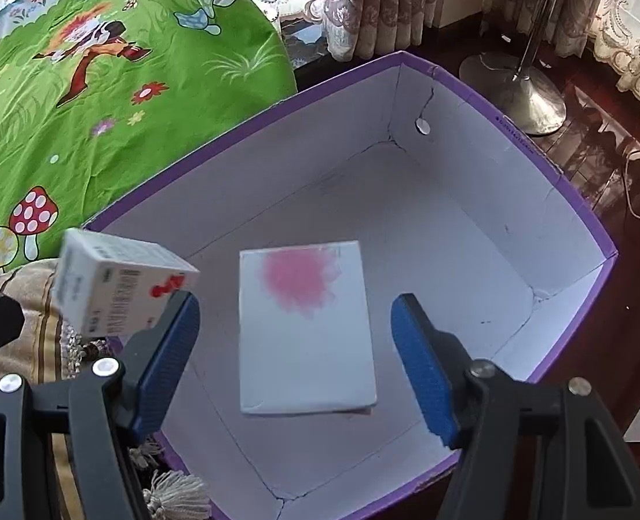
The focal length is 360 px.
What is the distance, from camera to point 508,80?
3.337 ft

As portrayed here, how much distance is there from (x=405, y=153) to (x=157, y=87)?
0.256 metres

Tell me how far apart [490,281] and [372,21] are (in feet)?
2.942

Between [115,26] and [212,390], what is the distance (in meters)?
0.446

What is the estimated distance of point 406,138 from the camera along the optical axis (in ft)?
1.119

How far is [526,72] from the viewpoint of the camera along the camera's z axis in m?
0.948

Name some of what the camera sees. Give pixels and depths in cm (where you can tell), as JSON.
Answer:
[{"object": "pink blot", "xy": [297, 277]}, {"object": "purple box", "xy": [233, 138], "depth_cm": 23.6}, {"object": "barcode", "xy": [122, 289]}]

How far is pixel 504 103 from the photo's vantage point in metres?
1.004

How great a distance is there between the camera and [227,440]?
25.1 cm

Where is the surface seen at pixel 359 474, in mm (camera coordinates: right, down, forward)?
(33, 170, 242)

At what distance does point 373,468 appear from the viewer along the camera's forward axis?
24.2 centimetres

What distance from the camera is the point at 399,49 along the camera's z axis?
3.231ft

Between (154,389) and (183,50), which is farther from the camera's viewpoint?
(183,50)

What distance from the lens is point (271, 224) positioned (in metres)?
0.324

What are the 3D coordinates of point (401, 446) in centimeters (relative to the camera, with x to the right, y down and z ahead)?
(6.5, 14.9, 25.0)

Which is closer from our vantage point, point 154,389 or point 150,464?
point 154,389

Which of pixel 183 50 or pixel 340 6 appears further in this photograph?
pixel 340 6

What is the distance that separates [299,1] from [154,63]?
870 millimetres
